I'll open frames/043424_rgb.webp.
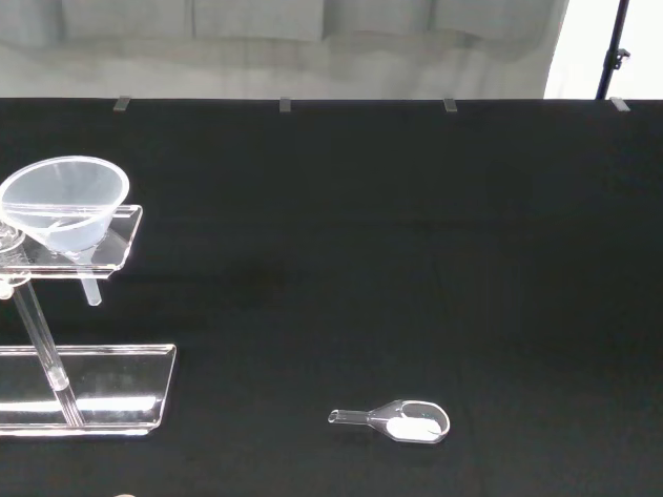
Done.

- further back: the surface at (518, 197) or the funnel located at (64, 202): surface at (518, 197)
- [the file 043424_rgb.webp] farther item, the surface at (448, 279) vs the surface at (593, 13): surface at (593, 13)
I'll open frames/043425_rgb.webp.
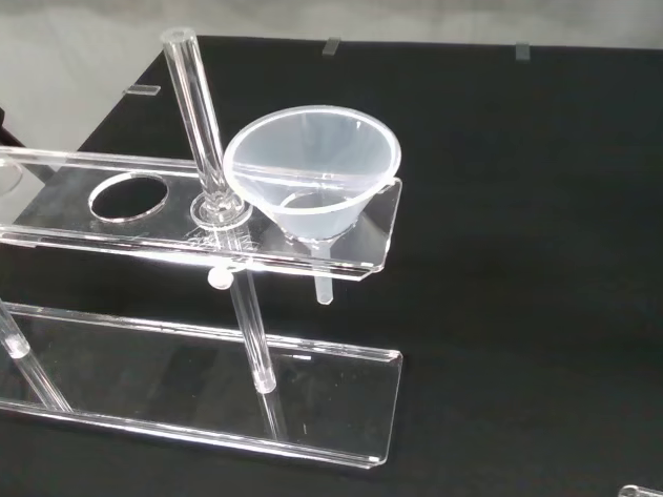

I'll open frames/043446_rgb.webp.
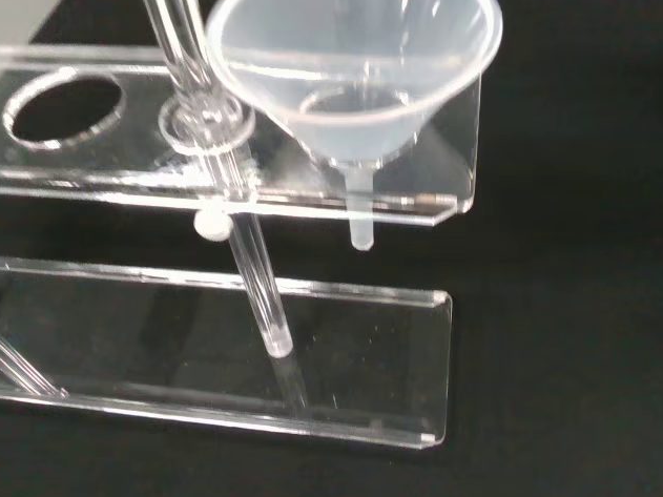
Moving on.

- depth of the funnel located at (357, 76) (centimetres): 23.0
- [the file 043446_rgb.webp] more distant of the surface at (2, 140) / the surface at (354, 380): surface at (354, 380)
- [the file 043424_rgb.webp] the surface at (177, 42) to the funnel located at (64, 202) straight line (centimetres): 87.3
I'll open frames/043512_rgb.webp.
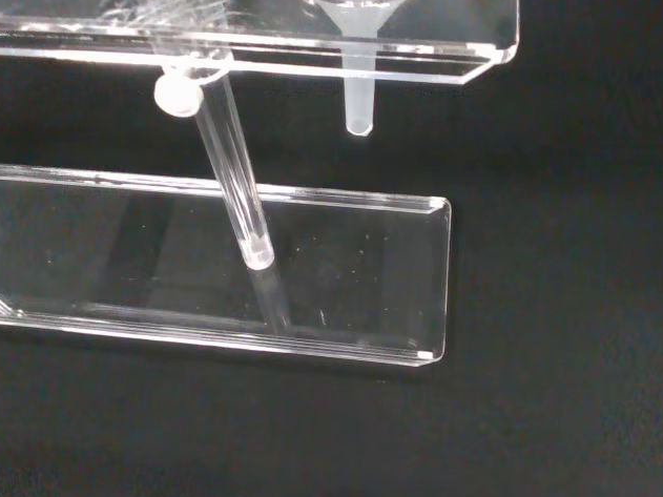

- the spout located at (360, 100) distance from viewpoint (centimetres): 22.5
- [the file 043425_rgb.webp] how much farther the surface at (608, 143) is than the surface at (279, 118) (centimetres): 35.3
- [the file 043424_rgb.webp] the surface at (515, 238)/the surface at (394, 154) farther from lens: surface at (394, 154)
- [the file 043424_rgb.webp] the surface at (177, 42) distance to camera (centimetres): 127.2
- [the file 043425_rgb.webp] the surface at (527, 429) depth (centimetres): 45.3
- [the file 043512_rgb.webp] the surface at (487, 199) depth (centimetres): 35.8
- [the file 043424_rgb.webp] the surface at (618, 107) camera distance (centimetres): 106.0
